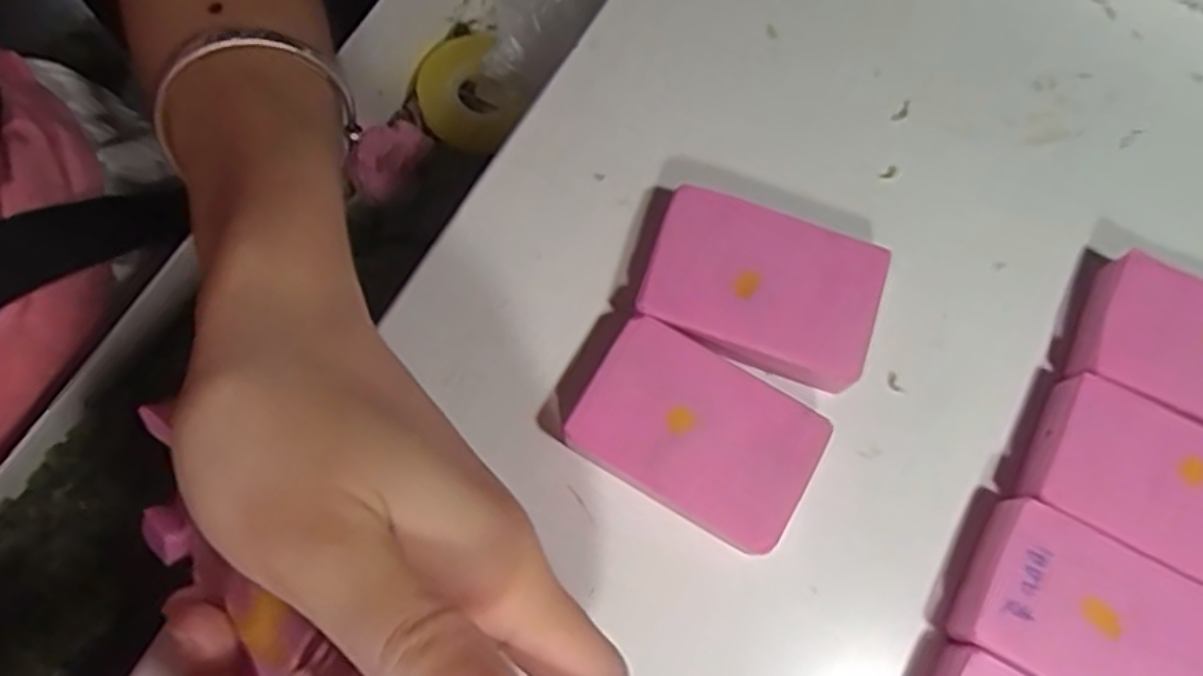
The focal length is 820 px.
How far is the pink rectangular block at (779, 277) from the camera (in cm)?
25.7
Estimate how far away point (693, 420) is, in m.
0.234
